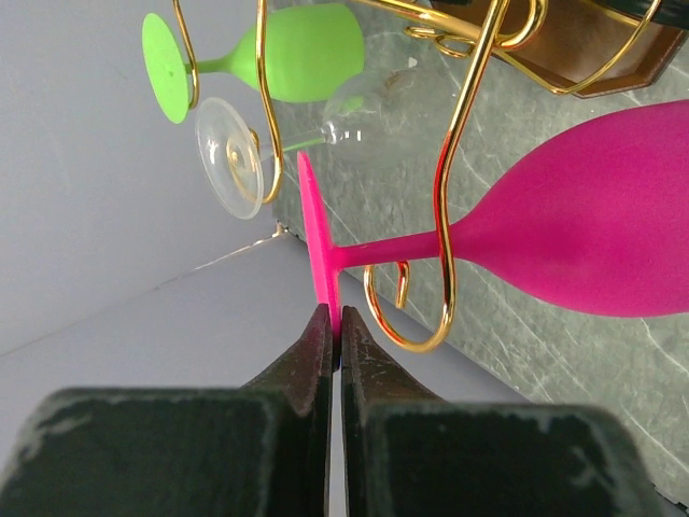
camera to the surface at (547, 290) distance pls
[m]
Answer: approx. 0.156 m
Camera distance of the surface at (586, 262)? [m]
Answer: approx. 0.142 m
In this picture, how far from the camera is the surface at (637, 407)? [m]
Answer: approx. 0.408 m
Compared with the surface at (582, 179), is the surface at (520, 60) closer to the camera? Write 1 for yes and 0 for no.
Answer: 0
